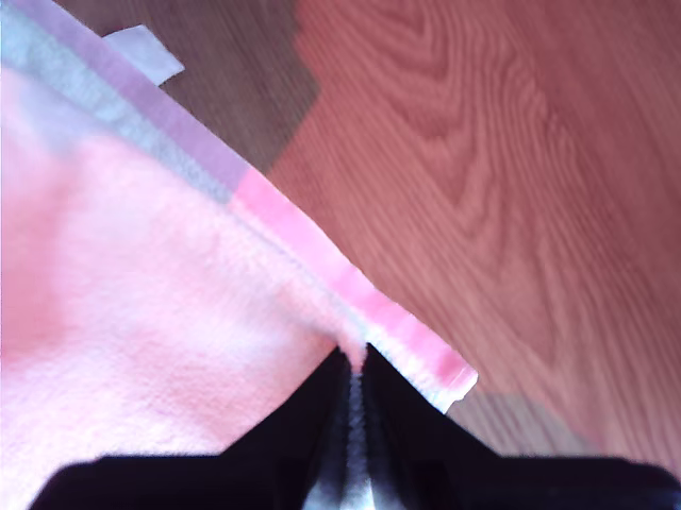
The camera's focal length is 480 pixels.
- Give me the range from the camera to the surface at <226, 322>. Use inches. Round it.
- Roughly 7 in.
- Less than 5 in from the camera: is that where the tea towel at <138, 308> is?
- No.
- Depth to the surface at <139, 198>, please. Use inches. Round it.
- Roughly 7 in.
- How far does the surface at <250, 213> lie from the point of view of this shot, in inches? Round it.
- Roughly 7 in.
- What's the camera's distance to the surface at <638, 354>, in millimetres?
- Roughly 191 mm.
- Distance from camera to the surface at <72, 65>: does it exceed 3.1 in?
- Yes.
